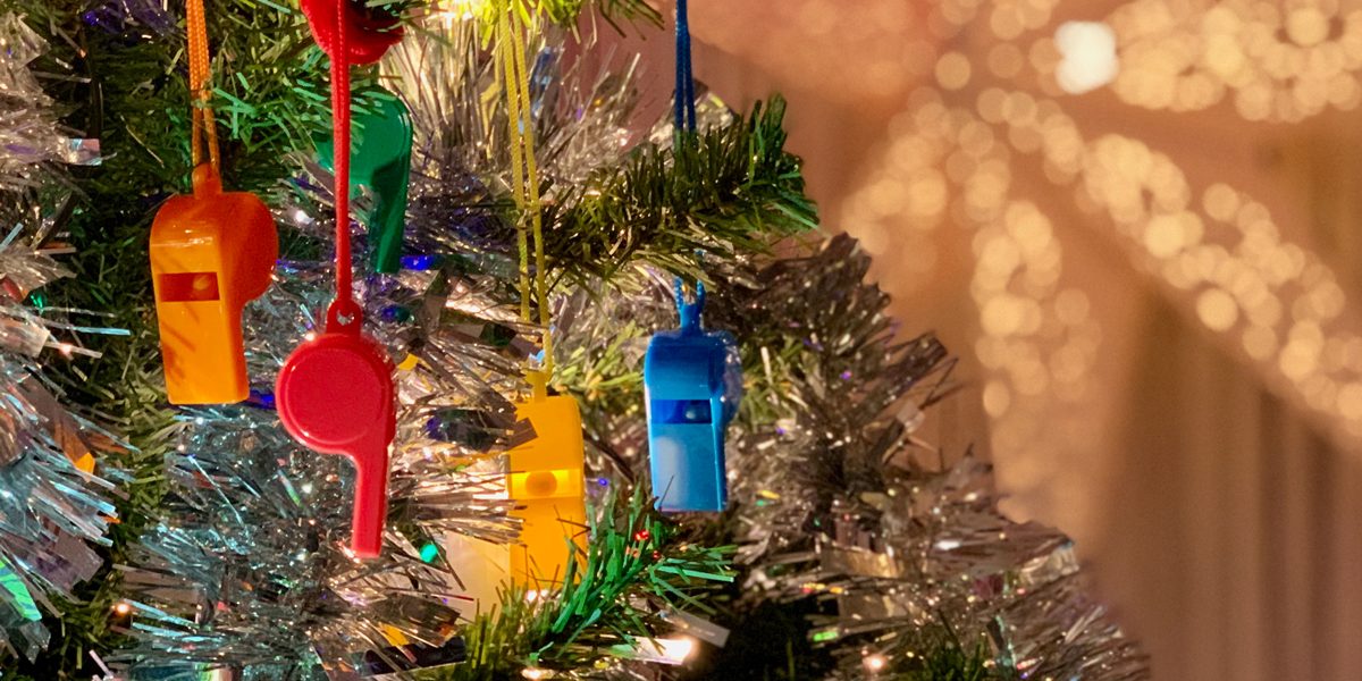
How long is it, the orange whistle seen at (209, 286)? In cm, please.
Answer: 5.0 centimetres
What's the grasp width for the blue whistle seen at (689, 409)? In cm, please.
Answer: 2.3 centimetres
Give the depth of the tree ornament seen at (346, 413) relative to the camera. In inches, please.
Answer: 15.2 inches
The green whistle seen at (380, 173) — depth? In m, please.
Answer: 0.414 metres
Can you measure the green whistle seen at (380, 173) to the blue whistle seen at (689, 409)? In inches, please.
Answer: 4.4 inches
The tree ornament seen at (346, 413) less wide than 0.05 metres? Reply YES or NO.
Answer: YES
